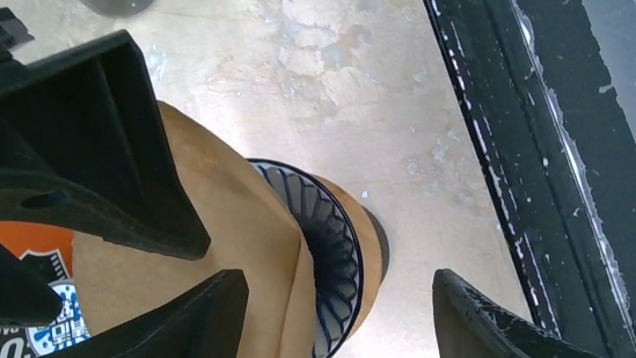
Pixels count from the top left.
Advance the TCP 1 inch along its approach direction: would it remain short of the dripper at 333,307?
nope
is it lined up with the dripper at 333,307 within 1 inch or not
nope
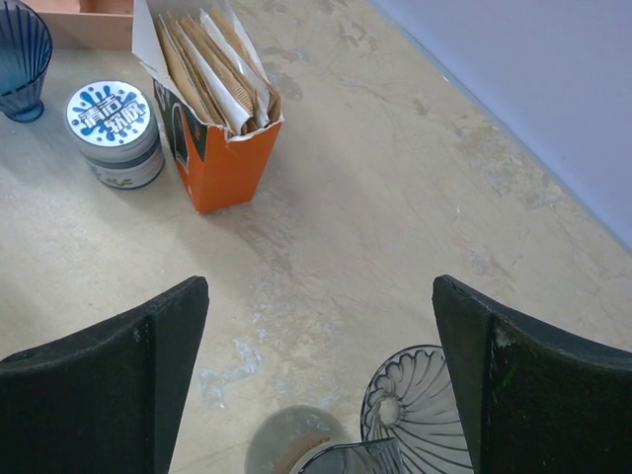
Advance the TCP 11 inches along its approach direction: would it remain short of the blue-and-white lid at 114,133?
nope
